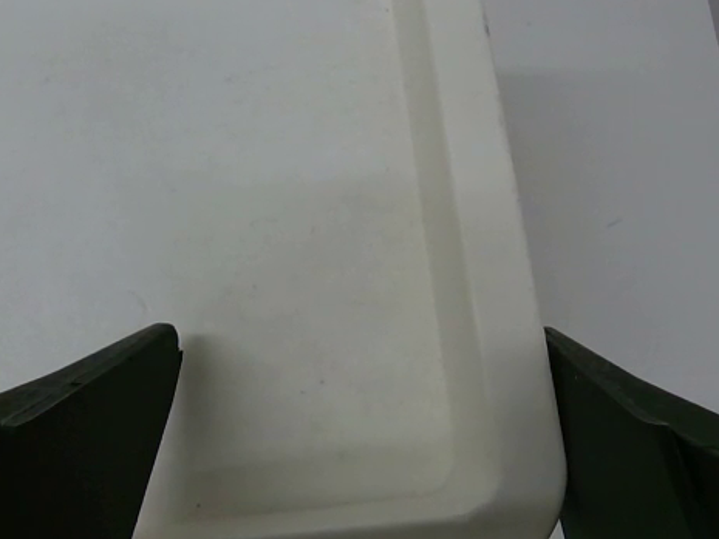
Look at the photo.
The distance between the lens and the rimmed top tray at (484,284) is 13.0 centimeters.
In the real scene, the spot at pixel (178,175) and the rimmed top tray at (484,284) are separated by 9.2 centimeters, point to point.
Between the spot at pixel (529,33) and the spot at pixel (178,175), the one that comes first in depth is the spot at pixel (178,175).
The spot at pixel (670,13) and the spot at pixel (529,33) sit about 12.1 centimeters from each other.
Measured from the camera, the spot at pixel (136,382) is 12.9 centimeters away.
